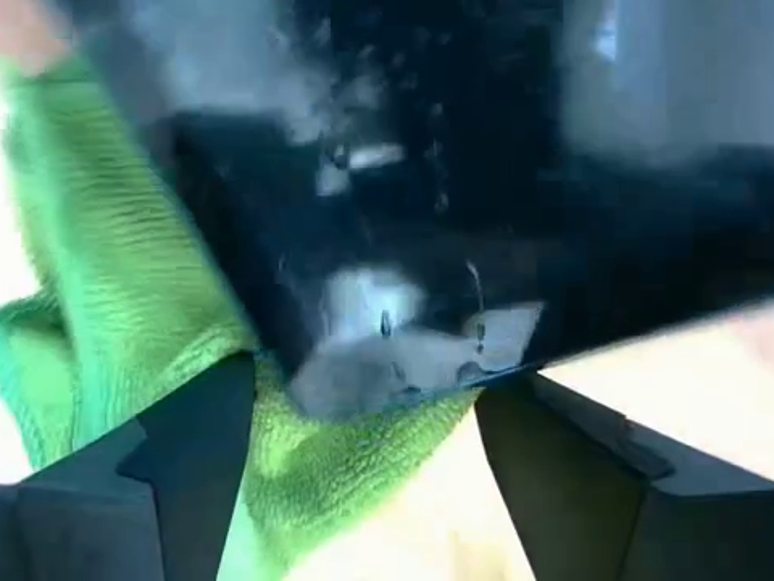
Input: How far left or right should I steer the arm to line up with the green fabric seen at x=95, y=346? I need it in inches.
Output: Should be 2.4 inches to the left.
